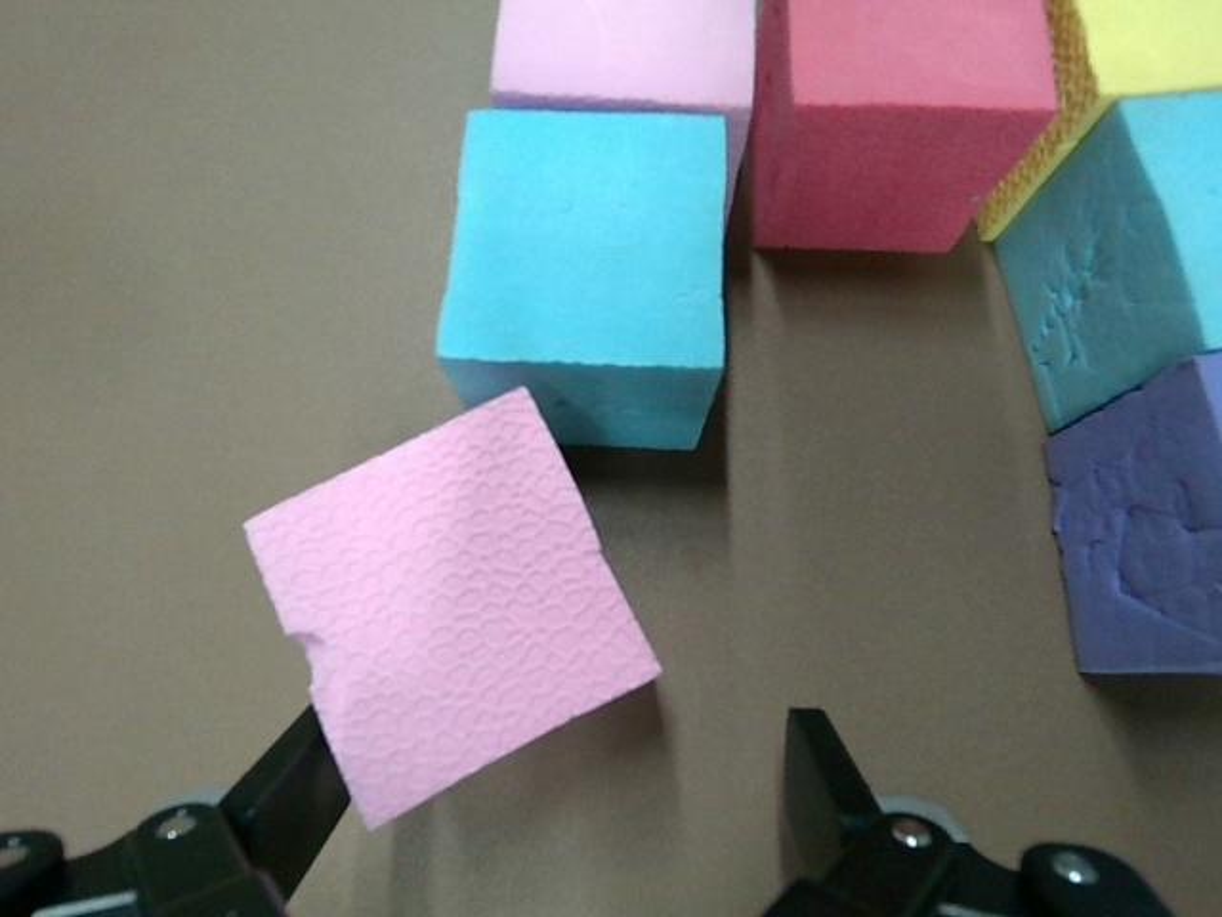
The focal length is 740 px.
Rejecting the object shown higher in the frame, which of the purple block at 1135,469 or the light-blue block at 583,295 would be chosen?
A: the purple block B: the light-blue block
A

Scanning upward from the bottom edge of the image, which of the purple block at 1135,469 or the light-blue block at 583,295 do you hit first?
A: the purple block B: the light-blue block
A

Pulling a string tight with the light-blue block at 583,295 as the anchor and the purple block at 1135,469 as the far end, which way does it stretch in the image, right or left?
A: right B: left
A

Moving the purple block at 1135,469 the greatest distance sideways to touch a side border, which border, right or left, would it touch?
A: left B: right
A

